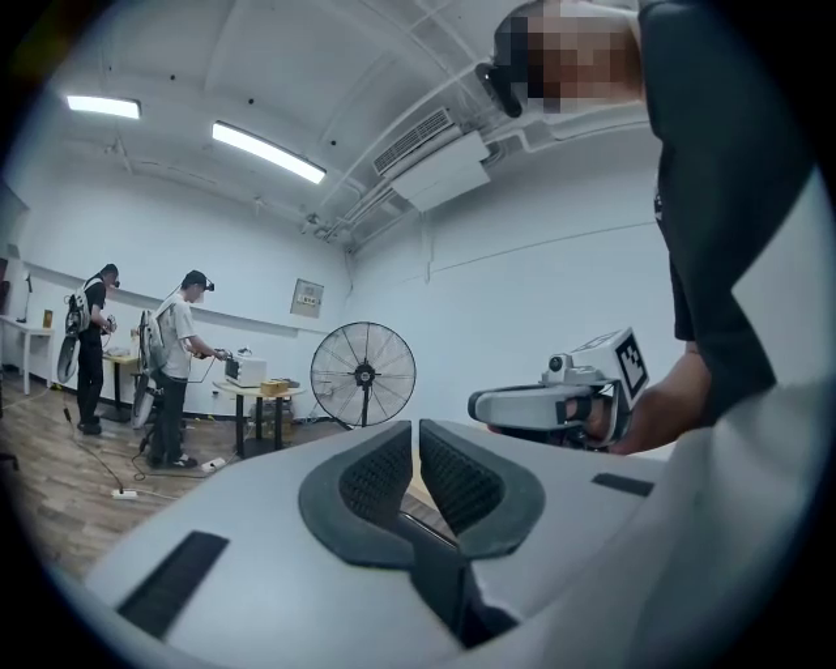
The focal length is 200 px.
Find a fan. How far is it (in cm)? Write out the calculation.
Pixel: (363, 366)
Endpoints: (311, 375), (414, 375)
Span in the image = 414 - 311 = 103 px
True span ~ 77.9 cm
Distance = focal length * true span / span in the image = 200 * 77.9 / 103 = 151.3 cm
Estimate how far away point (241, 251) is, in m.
2.198
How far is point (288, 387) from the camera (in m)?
1.796
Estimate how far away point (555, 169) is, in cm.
130.6
